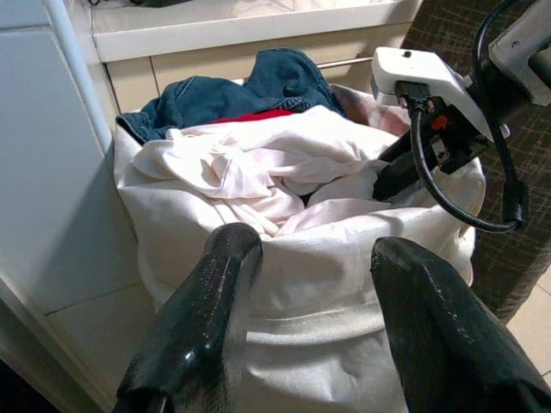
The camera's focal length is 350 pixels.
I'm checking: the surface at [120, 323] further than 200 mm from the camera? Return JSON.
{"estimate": true}
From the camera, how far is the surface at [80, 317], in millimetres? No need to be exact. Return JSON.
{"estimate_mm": 422}
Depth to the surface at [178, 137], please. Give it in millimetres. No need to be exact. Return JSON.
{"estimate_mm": 296}
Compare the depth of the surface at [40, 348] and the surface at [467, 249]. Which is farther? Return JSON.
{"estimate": "surface at [40, 348]"}
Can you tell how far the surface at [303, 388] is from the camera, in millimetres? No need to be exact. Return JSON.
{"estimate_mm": 284}
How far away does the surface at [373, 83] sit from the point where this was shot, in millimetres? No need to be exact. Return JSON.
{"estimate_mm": 249}
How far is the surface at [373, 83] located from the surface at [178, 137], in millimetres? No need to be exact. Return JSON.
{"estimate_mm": 162}
